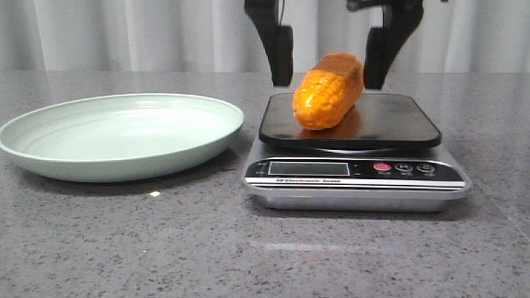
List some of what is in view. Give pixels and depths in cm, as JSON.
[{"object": "pale green plate", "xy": [72, 141], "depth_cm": 42.5}]
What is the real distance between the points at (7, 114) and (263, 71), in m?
0.464
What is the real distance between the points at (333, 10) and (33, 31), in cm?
55.0
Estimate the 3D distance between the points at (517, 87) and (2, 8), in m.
0.893
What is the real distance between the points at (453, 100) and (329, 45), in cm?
23.9
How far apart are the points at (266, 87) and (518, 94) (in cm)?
45.1
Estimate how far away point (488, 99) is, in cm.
84.9
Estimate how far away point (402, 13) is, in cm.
31.3
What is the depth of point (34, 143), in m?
0.396
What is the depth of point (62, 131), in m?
0.431
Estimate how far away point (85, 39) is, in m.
0.770
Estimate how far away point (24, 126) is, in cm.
39.7
